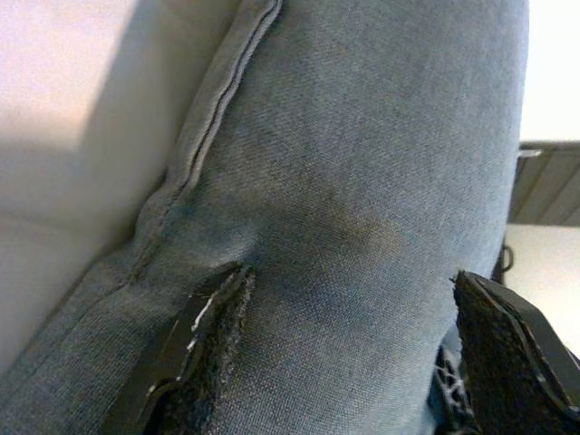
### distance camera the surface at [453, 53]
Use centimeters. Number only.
15

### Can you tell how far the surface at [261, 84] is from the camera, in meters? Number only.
0.12

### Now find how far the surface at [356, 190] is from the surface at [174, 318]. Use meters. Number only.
0.07

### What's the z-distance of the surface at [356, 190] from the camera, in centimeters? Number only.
12

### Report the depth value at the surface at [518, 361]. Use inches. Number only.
3

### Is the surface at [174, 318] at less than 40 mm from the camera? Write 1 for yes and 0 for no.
0

